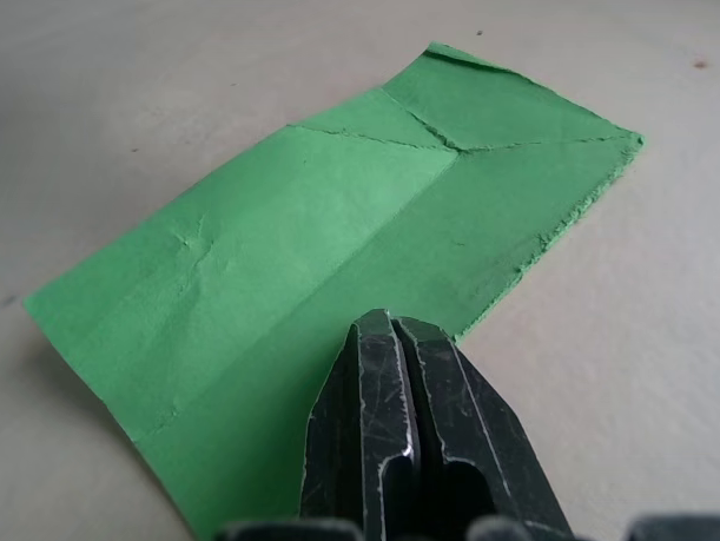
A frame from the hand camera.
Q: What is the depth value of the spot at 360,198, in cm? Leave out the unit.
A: 13.0
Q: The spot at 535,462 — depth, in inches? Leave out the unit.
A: 2.4
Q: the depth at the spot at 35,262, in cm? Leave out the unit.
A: 13.5
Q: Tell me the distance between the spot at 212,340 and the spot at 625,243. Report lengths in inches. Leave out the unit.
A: 4.1
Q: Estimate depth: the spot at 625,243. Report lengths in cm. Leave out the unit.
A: 11.6
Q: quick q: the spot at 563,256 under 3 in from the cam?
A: No.
